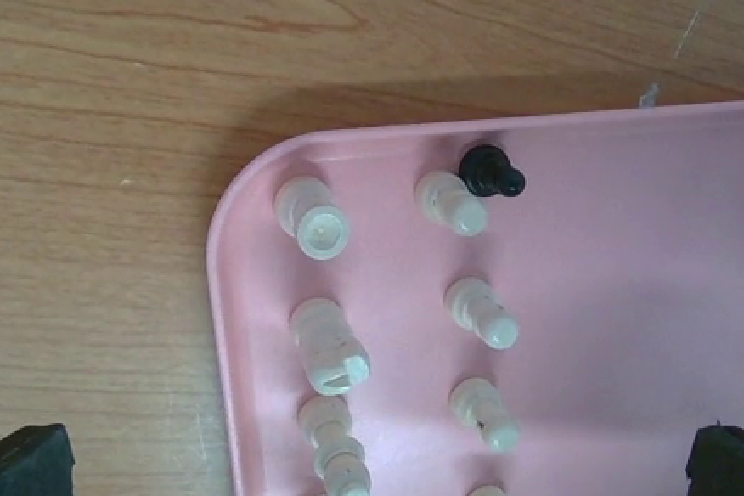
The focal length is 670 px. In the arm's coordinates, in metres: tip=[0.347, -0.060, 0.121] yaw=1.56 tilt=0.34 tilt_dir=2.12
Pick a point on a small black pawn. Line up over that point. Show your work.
Small black pawn: at (486, 169)
Where the gripper would land: (276, 258)
Error right in the picture ≈ 0.060 m
Error up in the picture ≈ 0.025 m
Picture right, in the arm's axes = (cos(yaw), sin(yaw)) = (cos(1.56), sin(1.56)) = (0.011, 1.000)
Picture up, in the arm's axes = (-sin(yaw), cos(yaw)) = (-1.000, 0.011)
Move = error right * picture right + error up * picture up = 0.060 * (0.011, 1.000) + 0.025 * (-1.000, 0.011) = (-0.024, 0.060) m
New position = tip + move = (0.347, -0.060) + (-0.024, 0.060) = (0.323, 0.000) m
Distance to move = sqrt((-0.024)^2 + 0.060^2) = 0.065 m
Lined up before the move (within 0.02 m)? 0.065 >= 0.02, so no
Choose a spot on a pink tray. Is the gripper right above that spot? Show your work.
Pink tray: at (663, 262)
Where the gripper would land: (276, 258)
Error right in the picture ≈ 0.133 m
Error up in the picture ≈ -0.014 m
Picture right, in the arm's axes = (cos(yaw), sin(yaw)) = (cos(1.56), sin(1.56)) = (0.011, 1.000)
Picture up, in the arm's axes = (-sin(yaw), cos(yaw)) = (-1.000, 0.011)
Move = error right * picture right + error up * picture up = 0.133 * (0.011, 1.000) + (-0.014) * (-1.000, 0.011) = (0.015, 0.133) m
New position = tip + move = (0.347, -0.060) + (0.015, 0.133) = (0.362, 0.073) m
Distance to move = sqrt(0.015^2 + 0.133^2) = 0.134 m
Lined up (within 0.02 m)? 0.134 >= 0.02, so no
